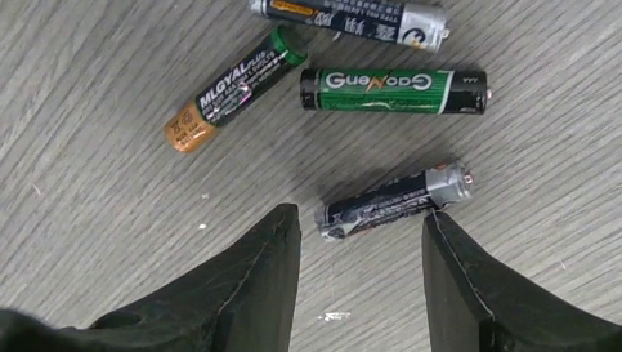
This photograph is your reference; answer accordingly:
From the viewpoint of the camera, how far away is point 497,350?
0.207 ft

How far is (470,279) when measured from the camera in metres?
0.093

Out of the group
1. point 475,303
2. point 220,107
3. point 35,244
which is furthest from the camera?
point 35,244

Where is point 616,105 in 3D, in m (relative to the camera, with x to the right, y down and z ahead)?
(0.072, -0.017, 0.124)

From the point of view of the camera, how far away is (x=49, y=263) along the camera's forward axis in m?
0.196

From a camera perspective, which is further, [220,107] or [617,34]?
[220,107]

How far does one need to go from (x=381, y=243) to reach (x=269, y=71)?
6.2cm

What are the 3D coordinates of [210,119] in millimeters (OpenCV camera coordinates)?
(-24, -14, 139)

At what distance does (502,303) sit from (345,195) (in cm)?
7.6

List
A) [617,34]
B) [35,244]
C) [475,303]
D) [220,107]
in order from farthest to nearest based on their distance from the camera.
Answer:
[35,244]
[220,107]
[617,34]
[475,303]

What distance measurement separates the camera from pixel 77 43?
146mm

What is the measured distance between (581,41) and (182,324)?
100mm

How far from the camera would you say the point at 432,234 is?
123mm

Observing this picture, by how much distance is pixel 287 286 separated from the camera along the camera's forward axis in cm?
12.8

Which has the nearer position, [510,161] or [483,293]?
[483,293]

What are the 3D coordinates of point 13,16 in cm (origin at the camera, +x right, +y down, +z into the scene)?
(-7.3, -4.0, 14.5)

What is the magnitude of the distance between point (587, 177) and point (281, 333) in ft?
0.278

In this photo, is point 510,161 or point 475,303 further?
point 510,161

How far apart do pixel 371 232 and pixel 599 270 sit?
66 mm

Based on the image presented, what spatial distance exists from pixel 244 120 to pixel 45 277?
102 millimetres

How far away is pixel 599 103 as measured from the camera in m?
0.124

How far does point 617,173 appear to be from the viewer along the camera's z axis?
0.133m

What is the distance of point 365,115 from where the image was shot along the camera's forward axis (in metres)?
0.140
